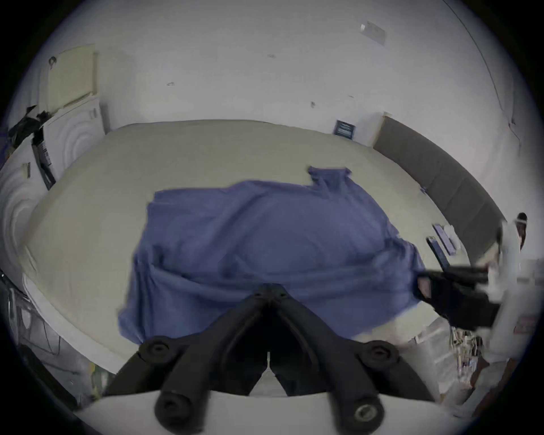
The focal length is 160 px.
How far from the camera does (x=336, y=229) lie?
345 millimetres

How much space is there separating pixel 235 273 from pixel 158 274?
0.127m

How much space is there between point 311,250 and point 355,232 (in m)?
0.133

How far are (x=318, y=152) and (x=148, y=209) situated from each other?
0.686 metres

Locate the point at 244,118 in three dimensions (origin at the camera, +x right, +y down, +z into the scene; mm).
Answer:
(-183, -667, 930)

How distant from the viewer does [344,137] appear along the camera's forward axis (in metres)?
1.093

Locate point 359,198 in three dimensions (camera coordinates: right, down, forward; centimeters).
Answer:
(26.1, -5.8, 43.7)

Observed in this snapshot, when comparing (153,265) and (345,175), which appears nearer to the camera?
(153,265)

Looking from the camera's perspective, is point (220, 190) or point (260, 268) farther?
point (220, 190)

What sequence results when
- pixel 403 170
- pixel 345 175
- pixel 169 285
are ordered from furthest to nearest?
pixel 403 170 → pixel 345 175 → pixel 169 285

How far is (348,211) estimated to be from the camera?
0.395m

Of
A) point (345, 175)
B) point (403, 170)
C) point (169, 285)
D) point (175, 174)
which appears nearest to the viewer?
point (169, 285)

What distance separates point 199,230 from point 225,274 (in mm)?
103

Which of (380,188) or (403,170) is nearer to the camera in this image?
(380,188)

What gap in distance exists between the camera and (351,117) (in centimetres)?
98.4

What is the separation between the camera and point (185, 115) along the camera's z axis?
84.0cm

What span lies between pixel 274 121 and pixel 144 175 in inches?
35.23

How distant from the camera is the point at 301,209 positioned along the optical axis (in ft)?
1.212

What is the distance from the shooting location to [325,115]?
976 mm

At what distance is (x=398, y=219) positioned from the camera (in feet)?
1.457

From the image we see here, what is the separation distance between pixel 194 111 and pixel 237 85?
33.2 centimetres

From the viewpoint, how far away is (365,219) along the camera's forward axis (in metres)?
0.384

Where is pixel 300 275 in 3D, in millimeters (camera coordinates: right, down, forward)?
(45, 93, 246)
